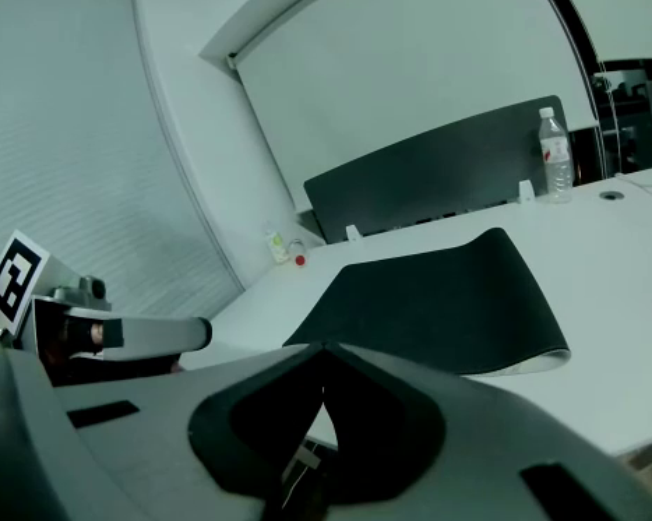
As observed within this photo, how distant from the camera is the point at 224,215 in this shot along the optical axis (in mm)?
698

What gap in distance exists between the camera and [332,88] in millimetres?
637

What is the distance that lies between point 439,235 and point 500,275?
23.8 centimetres

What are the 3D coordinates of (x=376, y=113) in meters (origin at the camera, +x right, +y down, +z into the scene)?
(0.180, -0.515, 0.631)

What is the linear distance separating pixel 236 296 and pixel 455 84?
104.6 centimetres

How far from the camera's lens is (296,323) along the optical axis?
424 mm

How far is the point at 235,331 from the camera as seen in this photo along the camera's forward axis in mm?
491

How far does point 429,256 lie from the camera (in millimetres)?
431

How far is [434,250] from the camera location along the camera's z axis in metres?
0.444

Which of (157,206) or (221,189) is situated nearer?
(157,206)

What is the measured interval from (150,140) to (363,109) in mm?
745

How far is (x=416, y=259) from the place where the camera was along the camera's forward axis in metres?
0.446

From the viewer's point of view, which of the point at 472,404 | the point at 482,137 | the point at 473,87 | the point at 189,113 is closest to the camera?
the point at 472,404

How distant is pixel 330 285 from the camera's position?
50.8 cm

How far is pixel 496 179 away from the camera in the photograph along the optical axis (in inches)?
17.37

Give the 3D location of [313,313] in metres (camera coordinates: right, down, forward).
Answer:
(-0.026, 0.109, 0.431)

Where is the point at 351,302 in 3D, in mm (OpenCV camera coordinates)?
(49, 82, 412)

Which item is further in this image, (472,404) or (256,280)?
(256,280)

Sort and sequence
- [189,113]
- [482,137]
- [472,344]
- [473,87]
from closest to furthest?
[472,344] < [482,137] < [473,87] < [189,113]

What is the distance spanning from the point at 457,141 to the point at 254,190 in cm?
74.6

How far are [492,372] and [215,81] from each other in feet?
4.023

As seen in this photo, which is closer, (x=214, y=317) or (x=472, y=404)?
(x=472, y=404)

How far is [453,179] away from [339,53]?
609 millimetres
